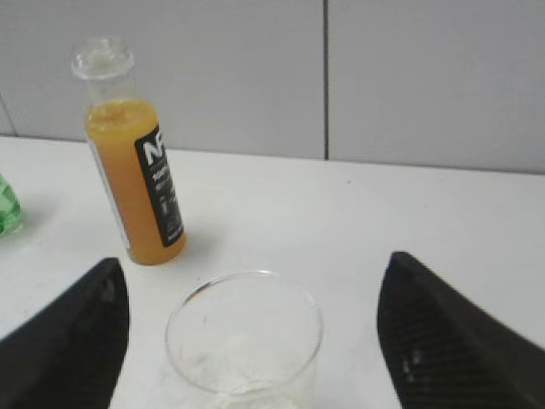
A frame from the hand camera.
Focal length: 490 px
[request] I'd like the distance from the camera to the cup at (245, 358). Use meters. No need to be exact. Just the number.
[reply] 0.32
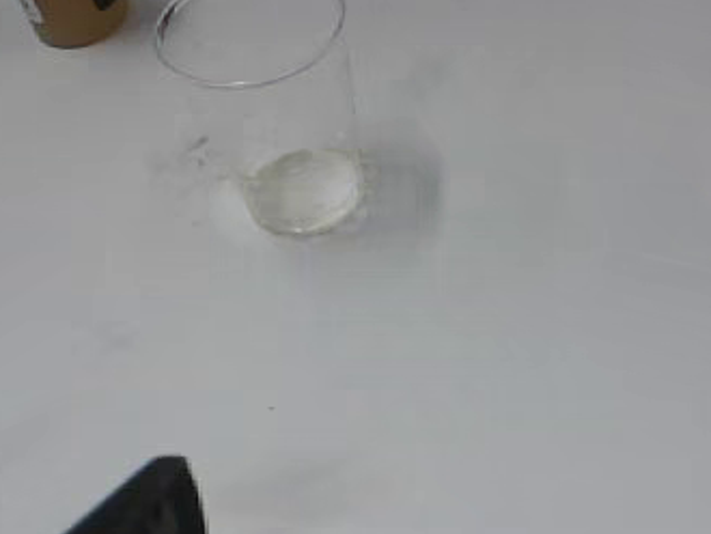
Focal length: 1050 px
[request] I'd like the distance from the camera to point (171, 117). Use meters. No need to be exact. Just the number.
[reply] 0.52
